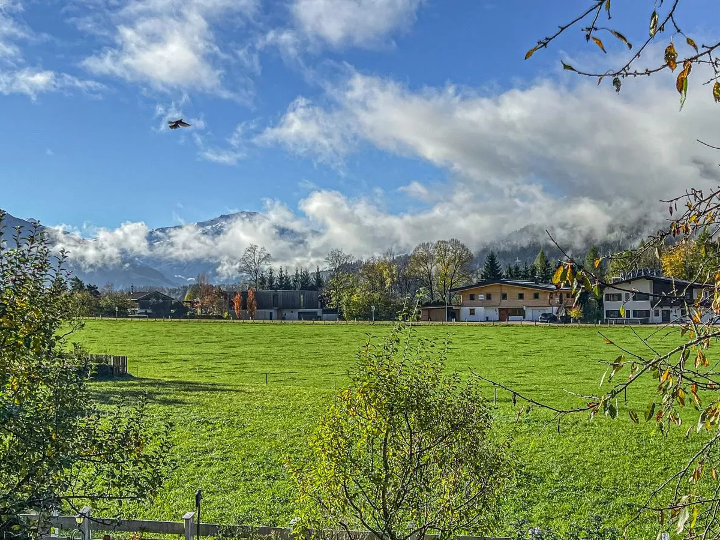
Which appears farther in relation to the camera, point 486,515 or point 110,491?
point 486,515

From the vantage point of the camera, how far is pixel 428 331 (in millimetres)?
54117

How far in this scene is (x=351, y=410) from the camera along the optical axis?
7.68 metres

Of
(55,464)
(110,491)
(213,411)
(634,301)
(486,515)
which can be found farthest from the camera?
(634,301)

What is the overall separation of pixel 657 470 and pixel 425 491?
37.5ft

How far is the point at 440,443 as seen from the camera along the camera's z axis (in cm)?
757

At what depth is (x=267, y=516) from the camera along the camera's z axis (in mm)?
12756

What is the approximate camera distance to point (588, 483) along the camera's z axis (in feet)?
50.1

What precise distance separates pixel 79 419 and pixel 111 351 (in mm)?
43639

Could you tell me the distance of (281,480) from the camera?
50.5 ft

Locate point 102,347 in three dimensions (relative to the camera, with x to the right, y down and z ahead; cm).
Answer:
(-2075, 623, 4954)

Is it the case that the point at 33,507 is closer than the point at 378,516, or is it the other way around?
the point at 33,507

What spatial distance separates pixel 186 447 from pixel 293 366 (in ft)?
72.7

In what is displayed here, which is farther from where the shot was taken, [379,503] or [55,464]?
[379,503]

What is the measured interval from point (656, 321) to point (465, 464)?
223ft

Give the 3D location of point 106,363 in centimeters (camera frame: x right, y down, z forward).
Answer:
(-1457, 540, 3527)

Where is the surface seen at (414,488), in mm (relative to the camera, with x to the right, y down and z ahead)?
(696, 2762, 7672)

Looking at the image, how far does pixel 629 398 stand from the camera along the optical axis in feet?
89.9

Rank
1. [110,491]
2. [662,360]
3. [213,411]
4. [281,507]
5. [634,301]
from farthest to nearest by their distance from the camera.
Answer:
1. [634,301]
2. [213,411]
3. [281,507]
4. [110,491]
5. [662,360]

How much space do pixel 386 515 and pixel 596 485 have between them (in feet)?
31.9

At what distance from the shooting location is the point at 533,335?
54353 millimetres

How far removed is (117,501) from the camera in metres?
13.3

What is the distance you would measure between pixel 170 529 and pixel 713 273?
8.68m
